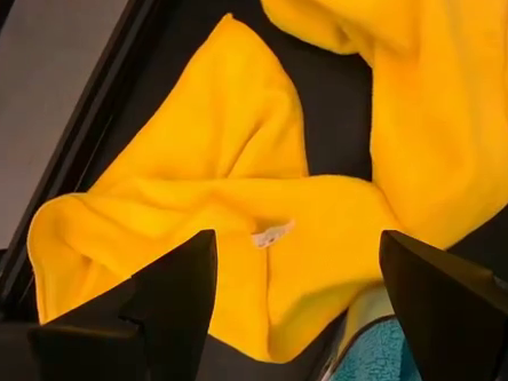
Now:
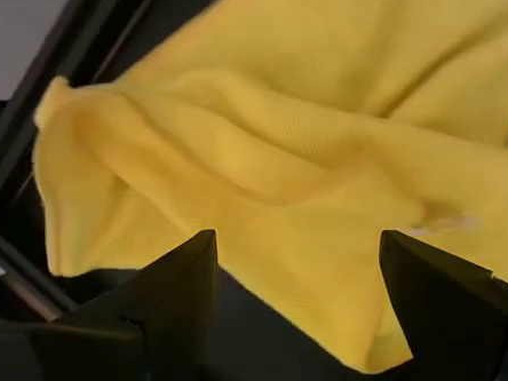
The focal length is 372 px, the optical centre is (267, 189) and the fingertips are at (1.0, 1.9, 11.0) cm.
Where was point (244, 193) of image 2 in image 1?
[152, 241]
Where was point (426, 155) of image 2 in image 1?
[250, 191]
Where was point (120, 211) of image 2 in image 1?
[86, 276]
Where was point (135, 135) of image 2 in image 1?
[87, 222]
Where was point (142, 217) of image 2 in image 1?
[101, 279]
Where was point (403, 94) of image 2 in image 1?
[233, 162]
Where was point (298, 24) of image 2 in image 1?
[174, 142]
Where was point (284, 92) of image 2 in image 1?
[169, 179]
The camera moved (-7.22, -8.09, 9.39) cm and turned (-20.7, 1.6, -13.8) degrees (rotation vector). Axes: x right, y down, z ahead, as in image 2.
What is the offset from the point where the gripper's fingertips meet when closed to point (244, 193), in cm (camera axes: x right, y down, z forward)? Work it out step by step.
Match in image 1: (152, 241)
Lens distortion: small
Corrected for the turn = (152, 241) rotated by (20.7, -1.6, 13.8) degrees = (144, 74)
Shift in y = 74 - 193 = -119 px
Pixels from centre = 74 - 189 = -115 px
Depth = (focal length × move down - pixels from centre × move ahead) / shift = (372 × (-8.09) - (-115) × 9.39) / (-119) = (-3009.48 - (-1079.85)) / (-119) = -1929.63 / (-119) = 16.2 cm
Right of the camera = (x - centre x) × depth / focal length = (244 - 267) × 16.2 / 372 = -1.0 cm
Down from the camera = (y - centre y) × depth / focal length = (193 - 189) × 16.2 / 372 = 0.2 cm
Offset = (right, down, depth) - fingertips = (-1.0, 0.2, 16.2) - (1.0, 1.9, 11.0) = (-2.0, -1.7, 5.2) cm
Would the fingertips close on that exact spot? no
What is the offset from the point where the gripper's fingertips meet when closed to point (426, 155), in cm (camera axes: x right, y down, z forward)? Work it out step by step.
Match in image 1: (250, 191)
Lens distortion: small
Corrected for the turn = (250, 191) rotated by (20.7, -1.6, 13.8) degrees = (255, 46)
Shift in x = 255 - 426 = -171 px
Pixels from centre = 255 - 267 = -12 px
Depth = (focal length × move right - pixels from centre × move ahead) / shift = (372 × (-7.22) - (-12) × 9.39) / (-171) = (-2685.84 - (-112.68)) / (-171) = -2573.16 / (-171) = 15.0 cm
Right of the camera = (x - centre x) × depth / focal length = (426 - 267) × 15.0 / 372 = 6.4 cm
Down from the camera = (y - centre y) × depth / focal length = (155 - 189) × 15.0 / 372 = -1.4 cm
Offset = (right, down, depth) - fingertips = (6.4, -1.4, 15.0) - (1.0, 1.9, 11.0) = (5.4, -3.3, 4.0) cm
Would the fingertips close on that exact spot? no
